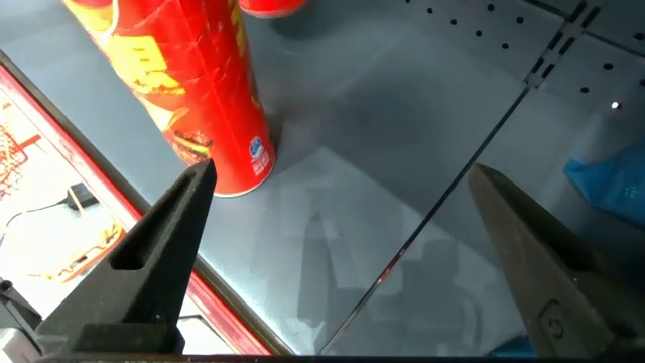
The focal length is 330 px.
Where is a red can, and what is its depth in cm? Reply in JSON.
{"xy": [171, 41], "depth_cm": 12.9}
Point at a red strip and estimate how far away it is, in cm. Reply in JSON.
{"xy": [229, 327], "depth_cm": 21.9}
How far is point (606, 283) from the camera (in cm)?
7.1
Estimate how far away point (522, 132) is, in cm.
27.4
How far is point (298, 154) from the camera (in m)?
0.272
